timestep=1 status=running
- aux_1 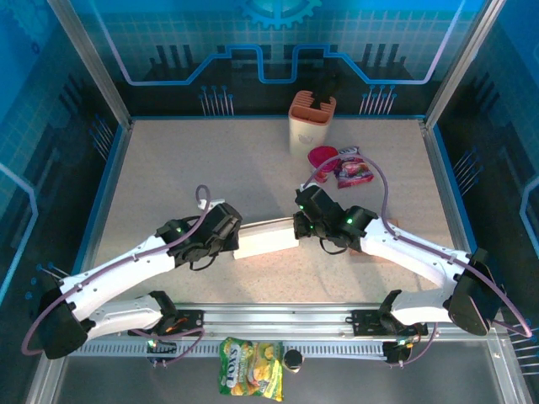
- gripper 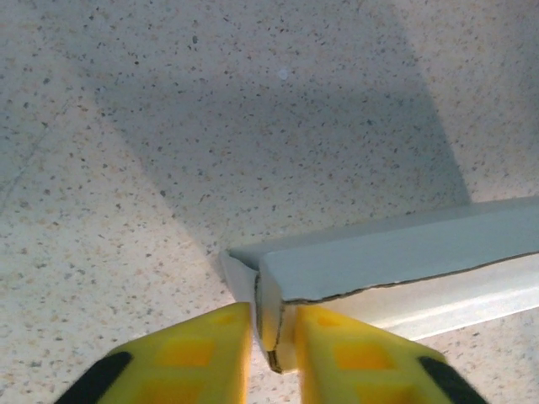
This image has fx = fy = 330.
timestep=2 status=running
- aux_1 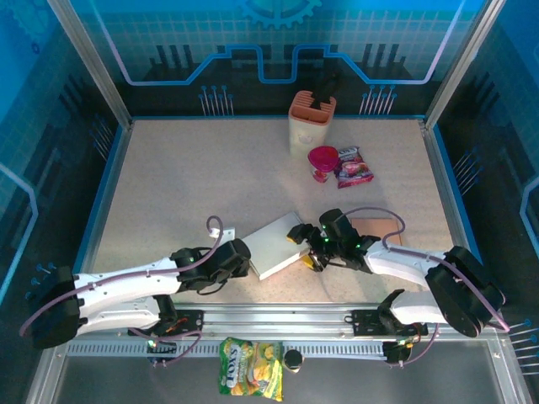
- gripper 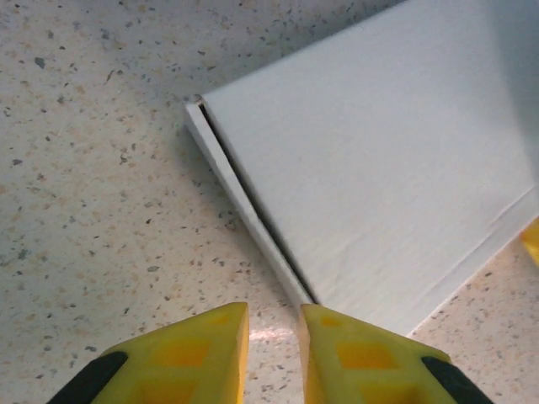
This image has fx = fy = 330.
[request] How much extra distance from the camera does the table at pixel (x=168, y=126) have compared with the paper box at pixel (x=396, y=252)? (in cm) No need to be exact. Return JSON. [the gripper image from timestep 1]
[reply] {"estimate_cm": 10}
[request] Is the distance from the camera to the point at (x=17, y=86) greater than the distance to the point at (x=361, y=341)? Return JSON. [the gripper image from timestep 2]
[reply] {"estimate": true}
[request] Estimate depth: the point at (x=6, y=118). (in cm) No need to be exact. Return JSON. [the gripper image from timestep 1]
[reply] {"estimate_cm": 19}
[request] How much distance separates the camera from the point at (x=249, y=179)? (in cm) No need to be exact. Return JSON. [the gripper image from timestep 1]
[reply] {"estimate_cm": 22}
